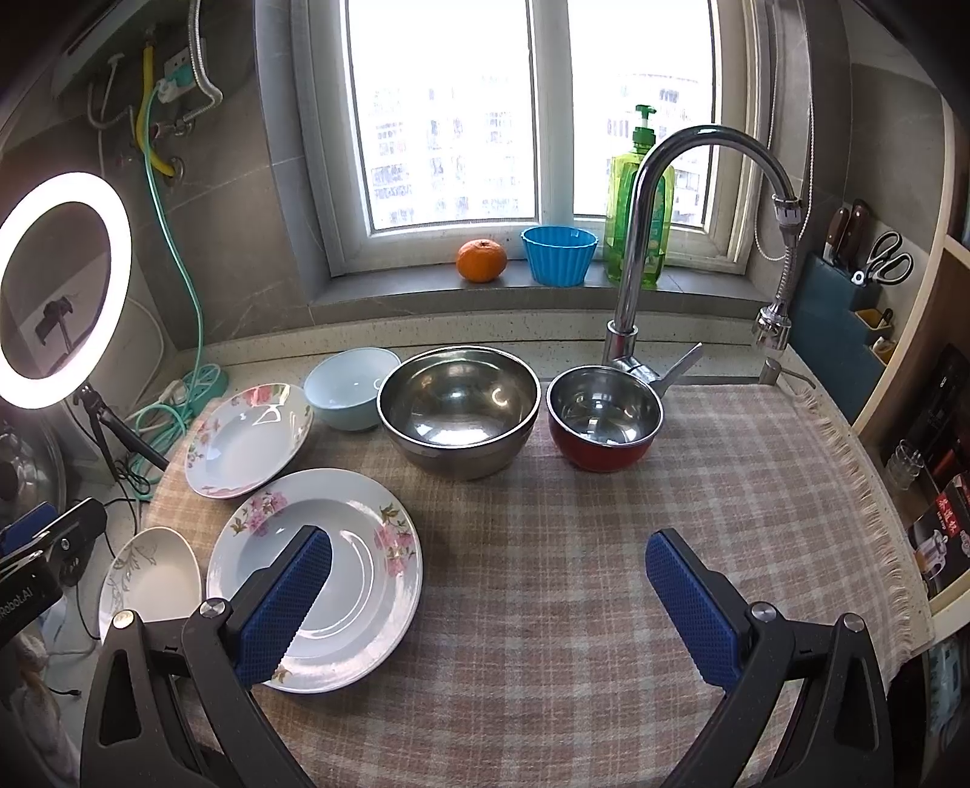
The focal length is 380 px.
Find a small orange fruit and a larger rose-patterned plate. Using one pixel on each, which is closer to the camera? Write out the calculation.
Small orange fruit: pixel (483, 258), depth ≈ 49.7 cm
Larger rose-patterned plate: pixel (362, 614), depth ≈ 24.9 cm
Comparison: 24.9 < 49.7
Closer to the camera: larger rose-patterned plate
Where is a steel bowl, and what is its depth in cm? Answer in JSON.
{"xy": [459, 411], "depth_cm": 37.0}
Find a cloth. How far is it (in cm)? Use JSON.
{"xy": [540, 663], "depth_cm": 22.9}
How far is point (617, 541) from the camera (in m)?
0.293
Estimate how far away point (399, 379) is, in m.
0.356
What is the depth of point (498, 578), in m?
0.278
